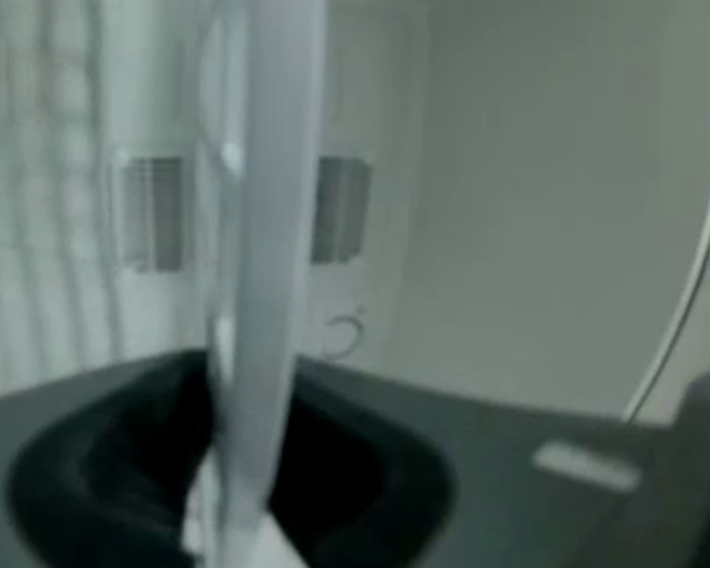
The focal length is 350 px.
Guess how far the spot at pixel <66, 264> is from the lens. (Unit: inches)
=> Around 7.3 in.
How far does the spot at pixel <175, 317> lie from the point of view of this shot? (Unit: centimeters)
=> Around 24.5 cm.
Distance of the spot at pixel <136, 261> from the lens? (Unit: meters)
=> Around 0.210 m.
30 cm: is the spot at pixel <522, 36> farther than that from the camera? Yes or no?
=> No.
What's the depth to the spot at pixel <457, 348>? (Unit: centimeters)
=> Around 26.8 cm.
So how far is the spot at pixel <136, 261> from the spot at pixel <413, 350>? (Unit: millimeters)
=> Around 229 mm.
